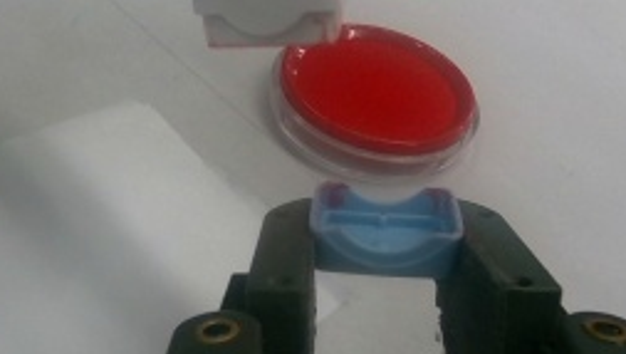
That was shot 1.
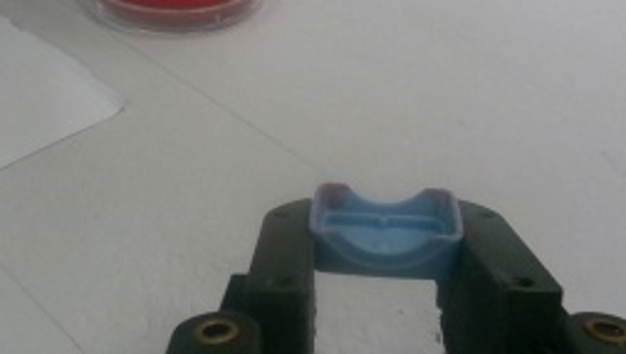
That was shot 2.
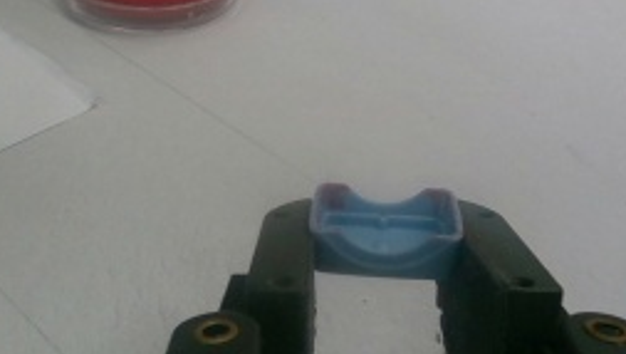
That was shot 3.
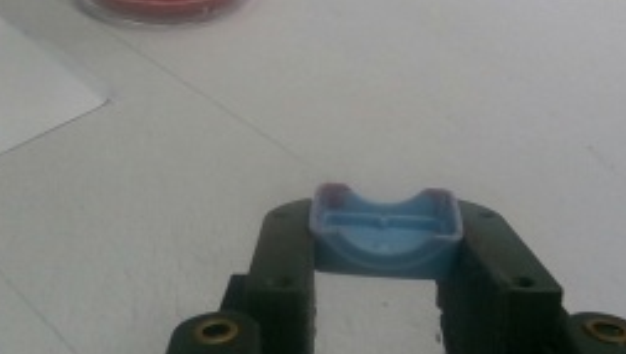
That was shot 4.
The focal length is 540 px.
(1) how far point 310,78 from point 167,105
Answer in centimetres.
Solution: 6 centimeters
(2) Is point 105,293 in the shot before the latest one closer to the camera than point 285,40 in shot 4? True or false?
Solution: True
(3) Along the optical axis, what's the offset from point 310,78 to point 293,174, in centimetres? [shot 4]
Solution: -4 centimeters
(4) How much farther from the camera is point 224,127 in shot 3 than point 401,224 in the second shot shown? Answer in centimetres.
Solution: 12 centimeters
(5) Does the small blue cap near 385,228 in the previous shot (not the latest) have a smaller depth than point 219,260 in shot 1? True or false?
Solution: True
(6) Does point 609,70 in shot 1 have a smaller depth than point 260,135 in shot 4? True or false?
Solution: False
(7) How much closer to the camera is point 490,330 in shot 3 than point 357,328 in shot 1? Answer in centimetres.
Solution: 8 centimeters
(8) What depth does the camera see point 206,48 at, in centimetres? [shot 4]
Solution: 23 centimeters
